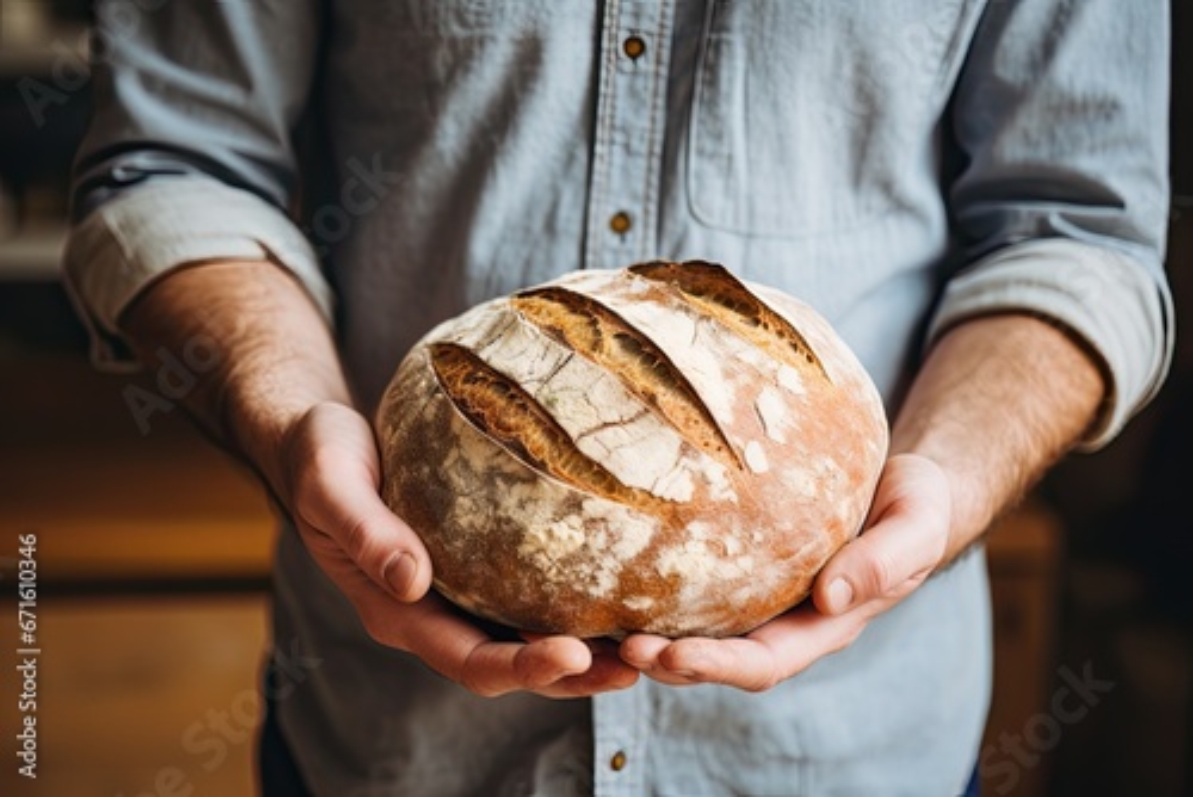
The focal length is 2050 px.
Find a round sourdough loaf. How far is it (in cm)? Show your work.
Location: (631, 454)
Opposite edges: (382, 459), (884, 440)
Span in the image = √((884 - 382)² + (459 - 440)²) = 502 px
Actual span ≈ 21.2 cm
Distance = focal length × actual span / span in the image = 2050 × 21.2 / 502 = 86.6 cm
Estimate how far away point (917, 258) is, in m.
1.044
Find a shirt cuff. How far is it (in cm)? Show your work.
Location: (172, 244)
Opposite edges: (63, 275), (292, 223)
Span in the image = √((292 - 63)² + (275 - 223)²) = 235 px
Actual span ≈ 11.9 cm
Distance = focal length × actual span / span in the image = 2050 × 11.9 / 235 = 103.8 cm
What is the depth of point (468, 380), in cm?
90.0
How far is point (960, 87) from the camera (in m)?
1.048
